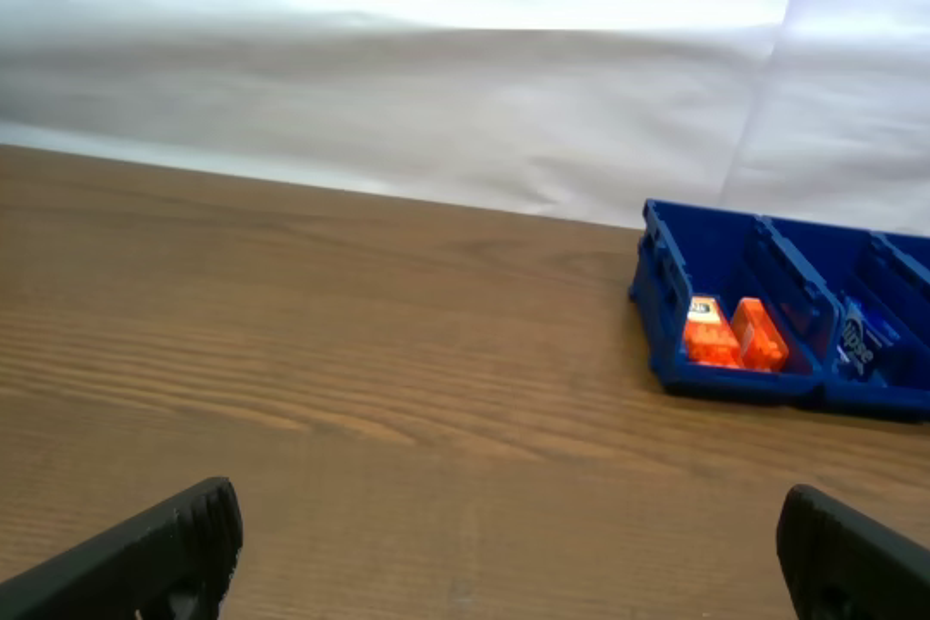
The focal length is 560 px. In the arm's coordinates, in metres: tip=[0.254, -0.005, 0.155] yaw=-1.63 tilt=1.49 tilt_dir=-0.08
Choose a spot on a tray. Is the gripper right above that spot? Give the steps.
Tray: pixel (820, 383)
Spot straight below the gripper: below the picture
Gap right in the picture ~ 0.210 m
Gap up in the picture ~ 0.226 m
Picture right, in the arm's axes = (cos(yaw), sin(yaw)) = (cos(-1.63), sin(-1.63)) = (-0.059, -0.998)
Picture up, in the arm's axes = (-sin(yaw), cos(yaw)) = (0.998, -0.059)
Move = gap right * picture right + gap up * picture up = 0.210 * (-0.059, -0.998) + 0.226 * (0.998, -0.059) = (0.213, -0.223) m
Goal = tip + move = (0.254, -0.005) + (0.213, -0.223) = (0.467, -0.228) m
Length of the move = sqrt(0.213**2 + (-0.223)**2) = 0.308 m
Lined up (within 0.02 m)? 0.308 >= 0.02, so no
